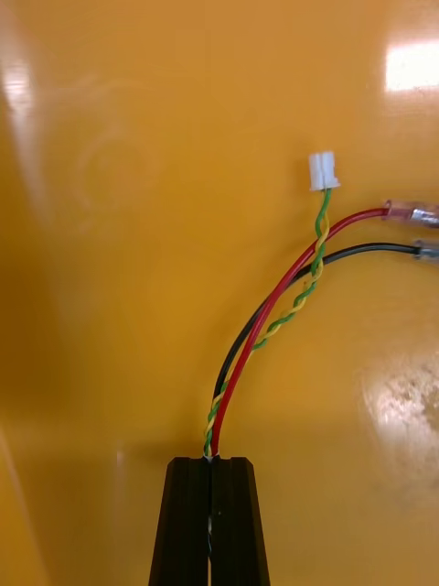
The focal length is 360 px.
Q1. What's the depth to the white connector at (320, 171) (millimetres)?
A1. approximately 84 millimetres

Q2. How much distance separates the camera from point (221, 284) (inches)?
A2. approximately 3.7 inches

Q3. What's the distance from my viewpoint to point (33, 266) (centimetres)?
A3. approximately 9.1 centimetres

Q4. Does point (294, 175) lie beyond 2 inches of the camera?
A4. yes

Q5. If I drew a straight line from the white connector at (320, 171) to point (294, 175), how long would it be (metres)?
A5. approximately 0.006 metres

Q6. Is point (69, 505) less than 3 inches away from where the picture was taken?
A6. no

